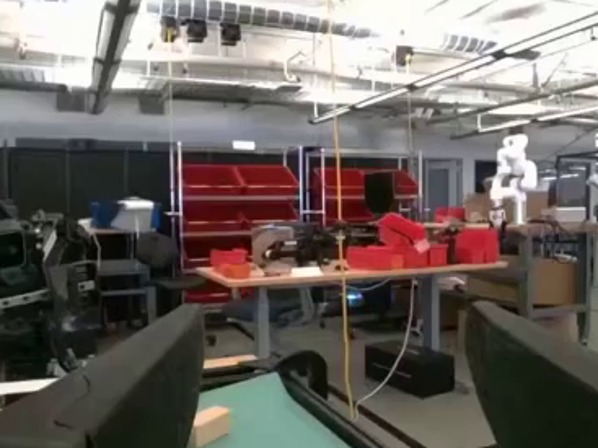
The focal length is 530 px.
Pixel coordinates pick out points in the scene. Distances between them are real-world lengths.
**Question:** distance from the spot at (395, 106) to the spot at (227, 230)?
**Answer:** 2.12 metres

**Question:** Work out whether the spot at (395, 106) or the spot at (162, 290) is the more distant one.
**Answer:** the spot at (395, 106)

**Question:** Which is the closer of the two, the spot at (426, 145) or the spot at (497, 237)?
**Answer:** the spot at (497, 237)

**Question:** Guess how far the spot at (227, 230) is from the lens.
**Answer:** 3.98 metres

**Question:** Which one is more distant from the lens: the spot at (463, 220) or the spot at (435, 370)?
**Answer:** the spot at (463, 220)

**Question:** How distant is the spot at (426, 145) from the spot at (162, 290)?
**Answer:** 2.82 metres

